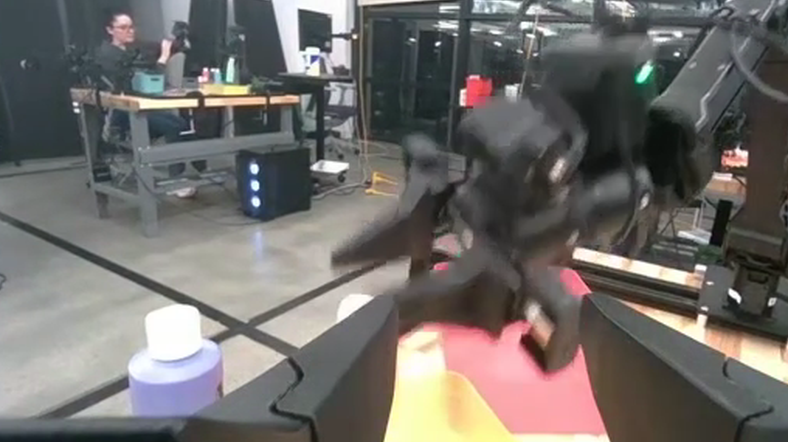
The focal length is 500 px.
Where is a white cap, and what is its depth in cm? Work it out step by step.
Position in the image: (174, 335)
Endpoints: (170, 306), (177, 359)
Span in pixels = sqrt((177 - 170)^2 + (359 - 306)^2) = 53 px
Real span: about 3.0 cm
Distance from the camera = focal length * real span / span in pixels = 500 * 3.0 / 53 = 28.3 cm
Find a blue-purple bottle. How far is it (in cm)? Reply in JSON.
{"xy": [177, 368], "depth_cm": 28.2}
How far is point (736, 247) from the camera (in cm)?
65.2
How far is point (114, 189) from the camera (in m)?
3.332
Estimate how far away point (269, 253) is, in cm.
308.2
